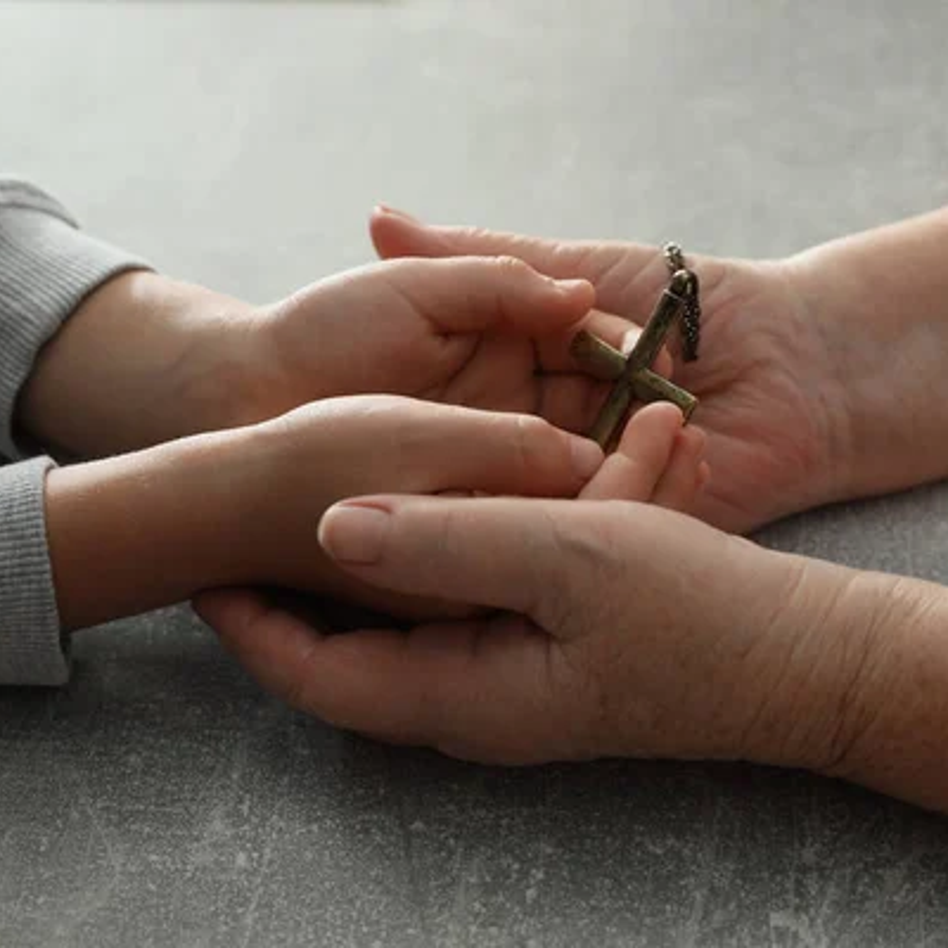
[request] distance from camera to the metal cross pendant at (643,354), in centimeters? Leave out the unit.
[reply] 61.6
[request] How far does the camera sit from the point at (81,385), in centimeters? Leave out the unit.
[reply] 65.3
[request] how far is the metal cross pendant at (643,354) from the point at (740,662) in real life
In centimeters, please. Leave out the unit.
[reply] 8.9
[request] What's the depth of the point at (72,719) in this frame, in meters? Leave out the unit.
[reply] 0.612
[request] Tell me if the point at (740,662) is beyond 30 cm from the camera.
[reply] yes
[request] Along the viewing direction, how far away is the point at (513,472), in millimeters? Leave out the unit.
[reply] 586
